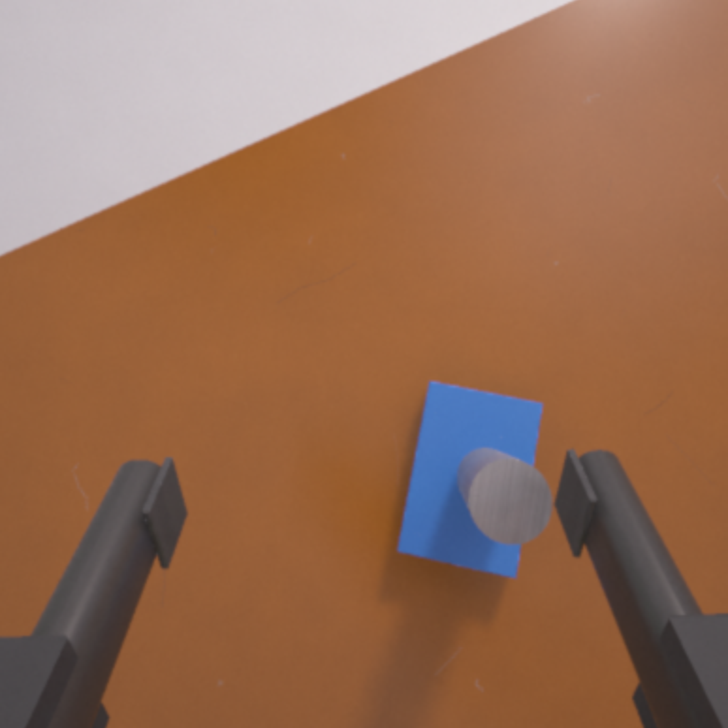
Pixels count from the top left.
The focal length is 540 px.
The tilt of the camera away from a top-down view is 9°.
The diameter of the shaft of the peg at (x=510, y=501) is 0.024 meters.
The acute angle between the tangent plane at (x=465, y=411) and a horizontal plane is 0°.
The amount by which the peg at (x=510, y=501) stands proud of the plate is 0.065 meters.
